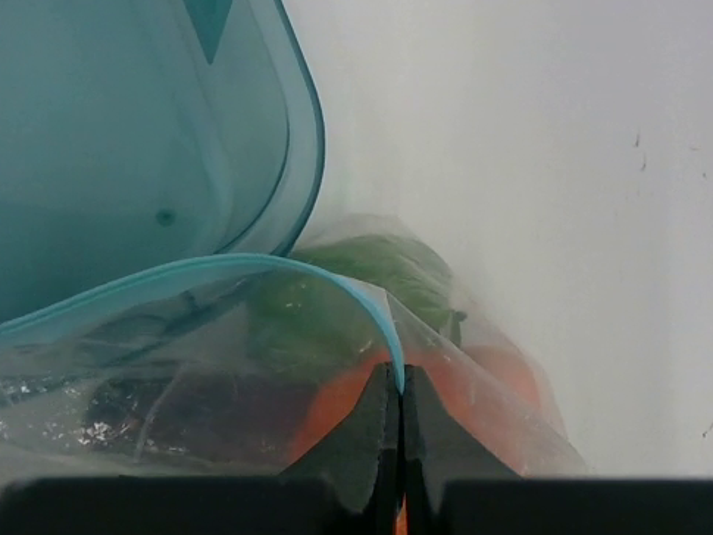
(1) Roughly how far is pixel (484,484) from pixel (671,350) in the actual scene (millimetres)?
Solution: 393
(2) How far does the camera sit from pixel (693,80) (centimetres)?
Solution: 45.1
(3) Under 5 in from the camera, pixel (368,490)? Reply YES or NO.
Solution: YES
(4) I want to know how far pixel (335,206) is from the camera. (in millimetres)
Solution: 321
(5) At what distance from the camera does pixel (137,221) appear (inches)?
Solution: 11.3
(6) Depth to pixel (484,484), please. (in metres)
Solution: 0.033
